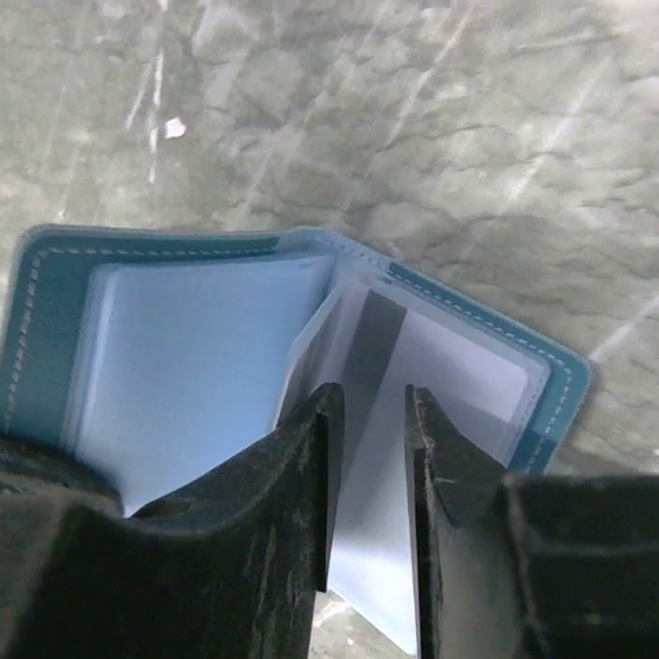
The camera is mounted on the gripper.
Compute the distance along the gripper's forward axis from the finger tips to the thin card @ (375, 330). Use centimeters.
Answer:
1.7 cm more.
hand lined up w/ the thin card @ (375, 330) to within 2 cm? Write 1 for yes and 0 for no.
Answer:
1
